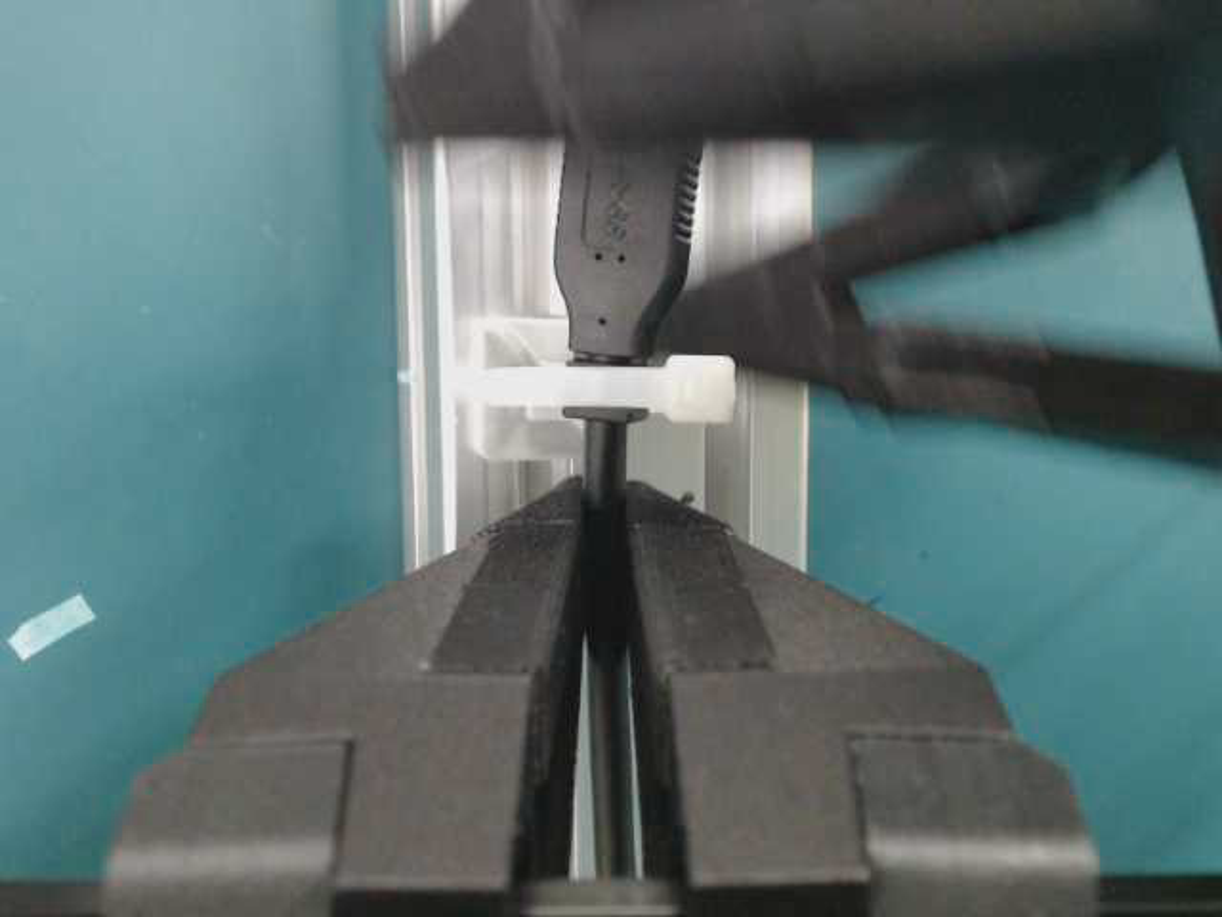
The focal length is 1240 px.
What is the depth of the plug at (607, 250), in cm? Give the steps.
Actual size ≈ 1.6 cm
Edge pixels: (554, 246), (687, 258)
Size in pixels = √((687 - 554)² + (258 - 246)²) = 134 px
Depth = focal length × actual size / size in pixels = 1240 × 1.6 / 134 = 14.8 cm
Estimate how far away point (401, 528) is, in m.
0.199
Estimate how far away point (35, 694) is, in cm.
18.3
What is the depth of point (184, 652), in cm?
19.0
